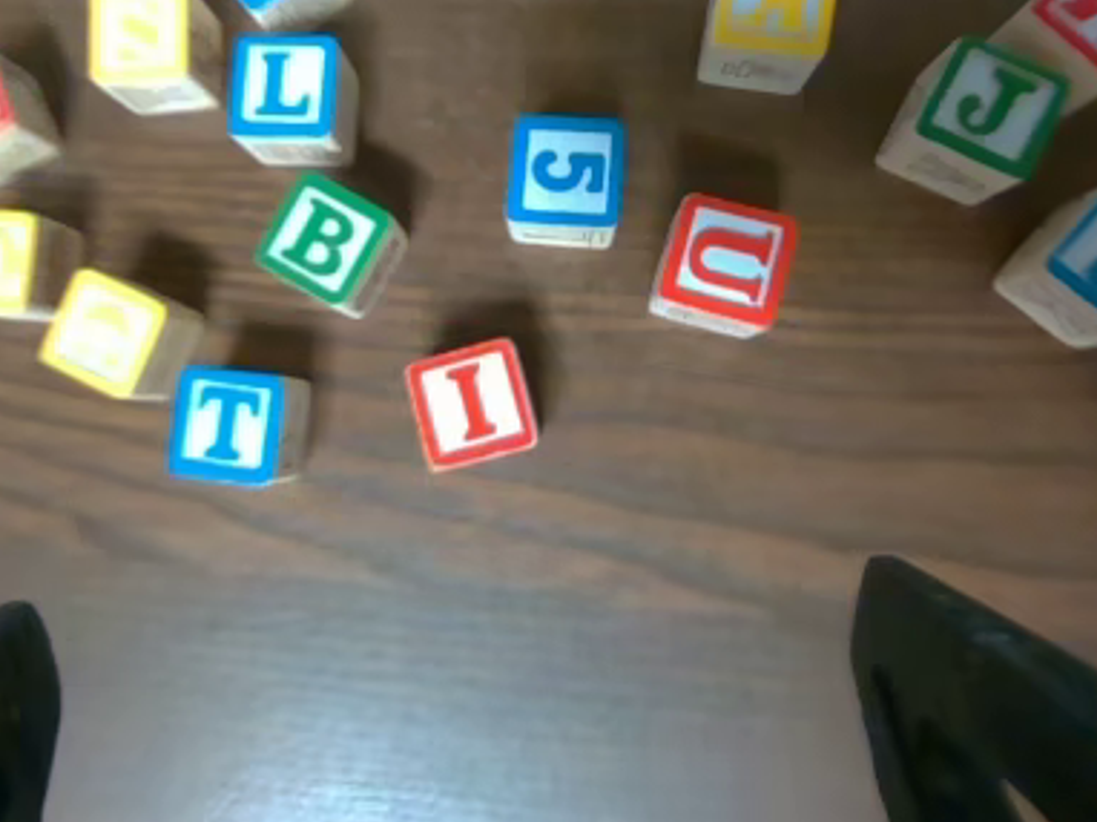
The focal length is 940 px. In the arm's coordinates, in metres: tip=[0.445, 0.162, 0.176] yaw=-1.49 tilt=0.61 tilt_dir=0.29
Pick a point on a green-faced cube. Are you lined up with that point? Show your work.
Green-faced cube: pixel (986, 102)
Spot straight below the gripper: (514, 548)
Offset right in the image ≈ 0.123 m
Offset up in the image ≈ 0.114 m
Image right, in the arm's axes = (cos(yaw), sin(yaw)) = (cos(-1.49), sin(-1.49)) = (0.081, -0.997)
Image up, in the arm's axes = (-sin(yaw), cos(yaw)) = (0.997, 0.081)
Move = offset right * image right + offset up * image up = 0.123 * (0.081, -0.997) + 0.114 * (0.997, 0.081) = (0.124, -0.113) m
Target = tip + move = (0.445, 0.162) + (0.124, -0.113) = (0.569, 0.049) m
Distance to move = sqrt(0.124^2 + (-0.113)^2) = 0.168 m
Lined up (within 0.02 m)? 0.168 >= 0.02, so no
